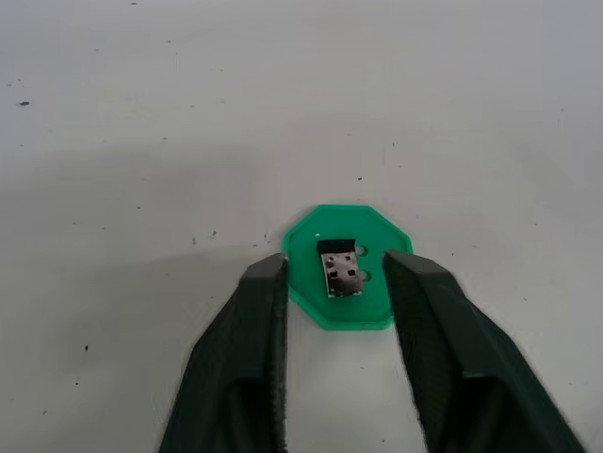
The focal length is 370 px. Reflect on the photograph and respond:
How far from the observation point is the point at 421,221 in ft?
0.519

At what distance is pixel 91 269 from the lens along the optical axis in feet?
0.436

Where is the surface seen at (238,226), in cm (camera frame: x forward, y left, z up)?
(14.8, 2.6, 0.0)

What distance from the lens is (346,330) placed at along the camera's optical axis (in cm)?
12.5

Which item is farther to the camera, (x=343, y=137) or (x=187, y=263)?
(x=343, y=137)

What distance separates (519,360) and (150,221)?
0.428 ft

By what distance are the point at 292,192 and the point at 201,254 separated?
4.7 centimetres

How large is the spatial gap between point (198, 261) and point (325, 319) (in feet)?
0.171

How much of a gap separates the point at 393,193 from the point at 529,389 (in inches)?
4.43

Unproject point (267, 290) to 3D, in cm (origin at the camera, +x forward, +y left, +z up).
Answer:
(7.4, 0.7, -1.3)

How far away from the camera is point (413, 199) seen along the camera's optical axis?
0.539ft

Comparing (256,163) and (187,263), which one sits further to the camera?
(256,163)

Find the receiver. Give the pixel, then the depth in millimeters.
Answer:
(340, 270), 130 millimeters

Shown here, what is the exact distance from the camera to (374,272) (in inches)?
5.35

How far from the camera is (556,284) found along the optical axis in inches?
5.87

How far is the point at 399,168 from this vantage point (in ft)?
0.569

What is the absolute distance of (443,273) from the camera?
78 millimetres
